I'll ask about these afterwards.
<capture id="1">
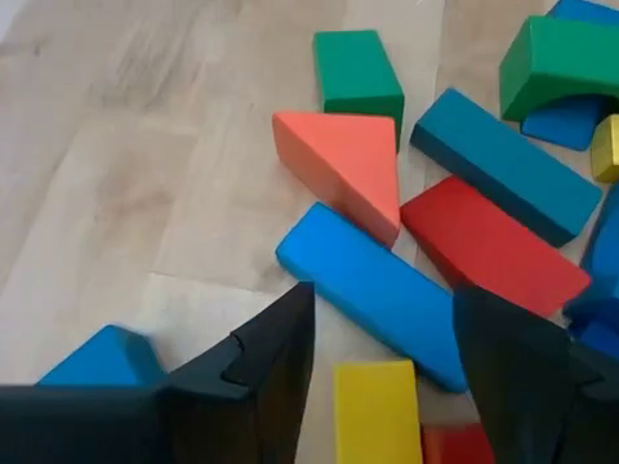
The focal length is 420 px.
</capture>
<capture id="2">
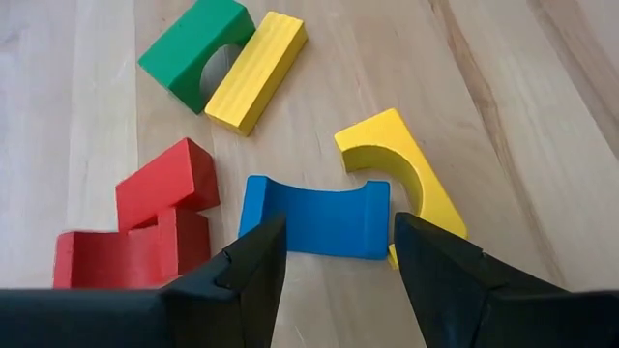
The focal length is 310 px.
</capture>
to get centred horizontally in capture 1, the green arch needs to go left.
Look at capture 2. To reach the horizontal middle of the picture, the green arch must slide right.
